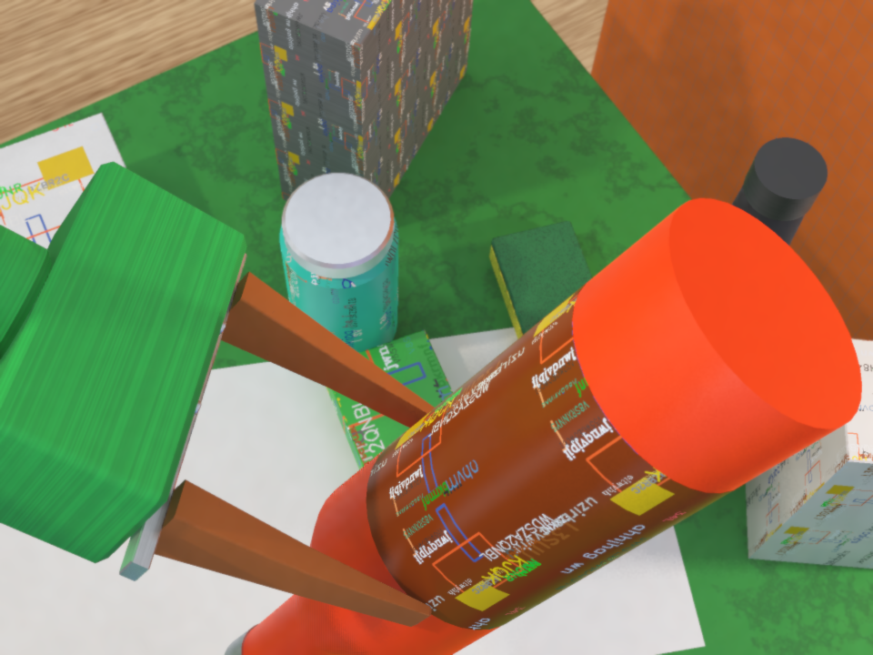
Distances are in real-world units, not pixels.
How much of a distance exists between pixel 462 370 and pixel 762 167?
322 mm

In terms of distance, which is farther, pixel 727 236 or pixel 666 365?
pixel 727 236

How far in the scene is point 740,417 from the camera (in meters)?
0.32

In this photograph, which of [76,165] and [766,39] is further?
[766,39]

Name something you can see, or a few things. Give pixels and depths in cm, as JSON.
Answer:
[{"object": "box", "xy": [358, 82], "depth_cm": 66.4}]

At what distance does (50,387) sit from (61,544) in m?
0.05

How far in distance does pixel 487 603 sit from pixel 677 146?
84.9 cm

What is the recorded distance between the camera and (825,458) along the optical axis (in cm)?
60.2

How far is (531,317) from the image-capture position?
76.6cm

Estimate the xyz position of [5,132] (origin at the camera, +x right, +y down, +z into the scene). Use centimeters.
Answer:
(-63.8, -28.9, 177.5)

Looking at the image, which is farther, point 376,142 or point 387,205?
point 376,142

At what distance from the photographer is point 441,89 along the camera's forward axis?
83.4 cm

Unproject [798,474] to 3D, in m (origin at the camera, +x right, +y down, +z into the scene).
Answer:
(0.194, 0.079, 0.642)

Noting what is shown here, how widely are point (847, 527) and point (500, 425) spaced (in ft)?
1.21

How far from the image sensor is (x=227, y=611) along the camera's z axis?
70.1 cm

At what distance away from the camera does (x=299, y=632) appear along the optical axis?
0.48 meters

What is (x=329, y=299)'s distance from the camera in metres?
0.68

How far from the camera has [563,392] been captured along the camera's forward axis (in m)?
0.34
